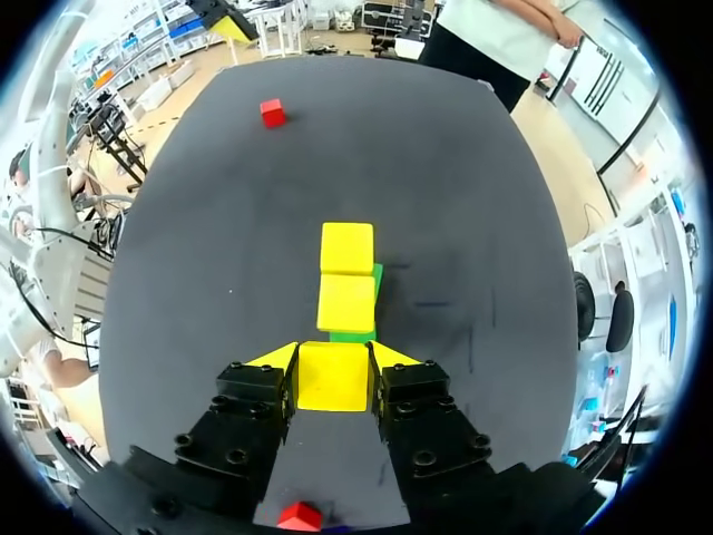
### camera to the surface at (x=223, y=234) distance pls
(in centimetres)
23.5

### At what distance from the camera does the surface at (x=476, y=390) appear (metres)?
0.182

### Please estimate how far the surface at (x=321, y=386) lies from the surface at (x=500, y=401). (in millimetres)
221

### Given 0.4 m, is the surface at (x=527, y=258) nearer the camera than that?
yes

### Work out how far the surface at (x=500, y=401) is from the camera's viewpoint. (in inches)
6.9

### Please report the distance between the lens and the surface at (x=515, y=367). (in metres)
0.187

